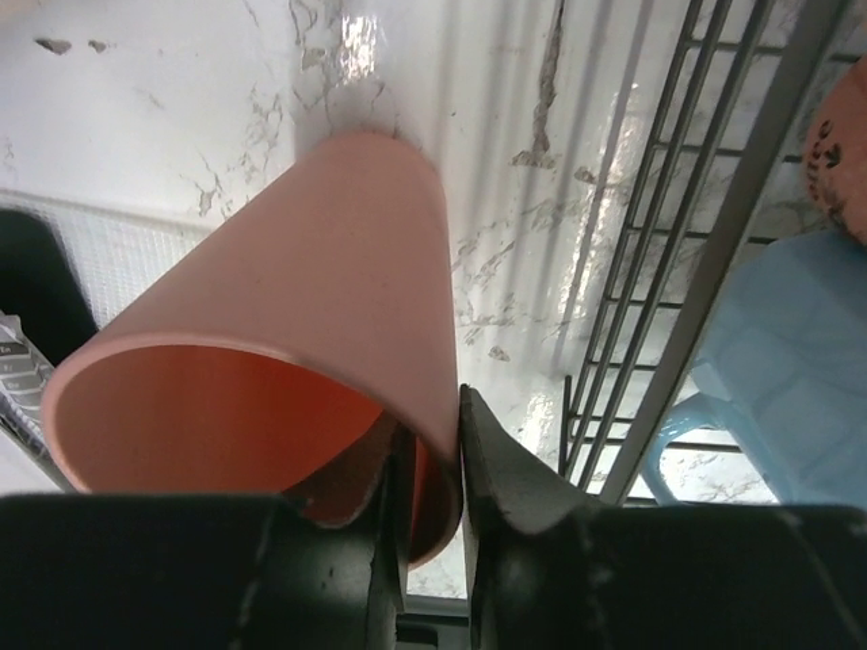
Centring the dish rack at (810, 61) horizontally in the photo means moving it to the left.
Looking at the light-blue mug at (778, 373), you'd find the gripper off to the left in this shot.
The light-blue mug at (778, 373) is the target; the vertical direction the dish rack at (810, 61) needs to travel in the image is down.
the dish rack at (810, 61) is the destination; in depth from the camera, the light-blue mug at (778, 373) goes closer
